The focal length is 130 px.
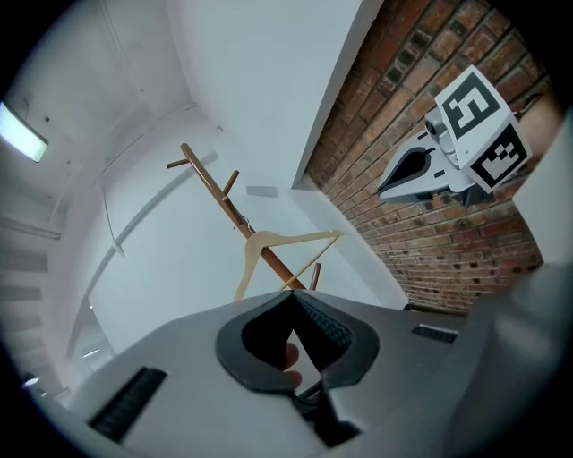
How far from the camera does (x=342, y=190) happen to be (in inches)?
28.29

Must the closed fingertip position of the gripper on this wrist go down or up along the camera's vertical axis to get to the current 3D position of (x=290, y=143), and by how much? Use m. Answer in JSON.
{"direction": "up", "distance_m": 0.435}

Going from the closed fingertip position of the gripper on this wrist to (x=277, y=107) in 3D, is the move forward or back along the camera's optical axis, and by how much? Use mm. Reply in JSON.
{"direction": "forward", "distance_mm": 333}

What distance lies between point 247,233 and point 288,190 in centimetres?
60.2

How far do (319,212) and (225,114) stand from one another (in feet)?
3.331

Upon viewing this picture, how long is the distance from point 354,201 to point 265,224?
0.600 m

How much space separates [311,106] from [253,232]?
435mm

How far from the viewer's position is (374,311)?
6.5 centimetres

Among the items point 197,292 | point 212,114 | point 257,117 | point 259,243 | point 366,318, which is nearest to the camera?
point 366,318

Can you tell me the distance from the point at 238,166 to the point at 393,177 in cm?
97.1

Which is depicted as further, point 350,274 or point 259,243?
point 350,274

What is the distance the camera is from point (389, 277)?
0.809 m

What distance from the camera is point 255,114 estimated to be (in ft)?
1.874

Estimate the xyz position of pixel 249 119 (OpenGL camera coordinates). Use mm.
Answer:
(-218, 618, -636)

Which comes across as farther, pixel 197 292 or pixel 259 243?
pixel 197 292

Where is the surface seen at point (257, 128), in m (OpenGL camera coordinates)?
(-0.169, 0.557, -0.651)

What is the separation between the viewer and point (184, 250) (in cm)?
83.1

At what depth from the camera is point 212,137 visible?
978 millimetres

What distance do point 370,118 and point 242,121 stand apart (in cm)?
73.1

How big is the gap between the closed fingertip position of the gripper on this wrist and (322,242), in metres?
0.789

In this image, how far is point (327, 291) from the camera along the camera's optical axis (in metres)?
0.782

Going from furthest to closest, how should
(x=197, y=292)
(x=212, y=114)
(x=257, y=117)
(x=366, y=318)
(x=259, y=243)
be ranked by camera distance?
(x=212, y=114)
(x=197, y=292)
(x=257, y=117)
(x=259, y=243)
(x=366, y=318)

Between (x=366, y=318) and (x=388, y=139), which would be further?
(x=388, y=139)

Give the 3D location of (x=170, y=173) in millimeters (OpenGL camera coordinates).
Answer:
(-972, 452, -872)

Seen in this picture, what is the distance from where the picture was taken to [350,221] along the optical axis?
33.33 inches

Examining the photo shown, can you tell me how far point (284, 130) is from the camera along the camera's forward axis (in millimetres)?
520

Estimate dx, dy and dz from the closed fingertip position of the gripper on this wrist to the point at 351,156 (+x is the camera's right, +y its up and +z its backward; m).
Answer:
(0.276, 0.368, -0.420)
